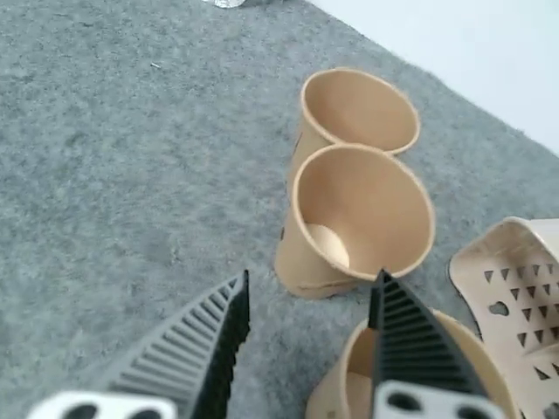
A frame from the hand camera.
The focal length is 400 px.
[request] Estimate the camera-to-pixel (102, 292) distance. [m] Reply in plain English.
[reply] About 0.203 metres from the camera.
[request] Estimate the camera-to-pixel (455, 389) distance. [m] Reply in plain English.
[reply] About 0.078 metres from the camera.
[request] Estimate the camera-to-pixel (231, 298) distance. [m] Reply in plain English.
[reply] About 0.108 metres from the camera.
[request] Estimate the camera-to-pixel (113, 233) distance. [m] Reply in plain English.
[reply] About 0.218 metres from the camera.
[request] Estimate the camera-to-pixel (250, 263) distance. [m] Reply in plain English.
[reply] About 0.232 metres from the camera.
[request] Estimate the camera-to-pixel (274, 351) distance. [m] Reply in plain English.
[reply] About 0.216 metres from the camera.
